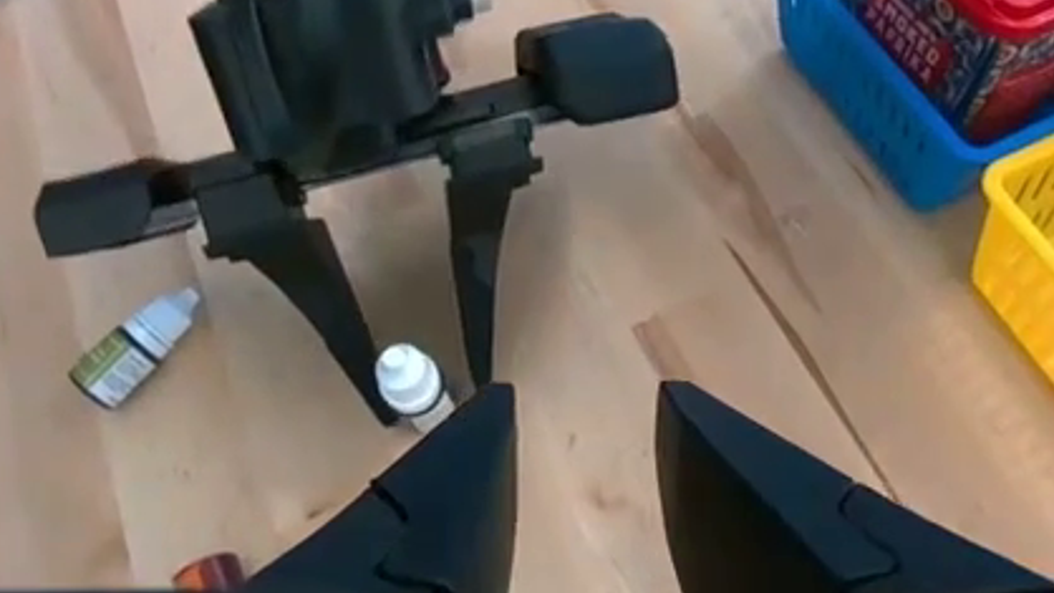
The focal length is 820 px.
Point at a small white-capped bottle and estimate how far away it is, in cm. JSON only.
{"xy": [414, 394], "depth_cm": 24.8}
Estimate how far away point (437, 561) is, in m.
0.062
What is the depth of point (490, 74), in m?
0.329
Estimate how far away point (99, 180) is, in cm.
22.3
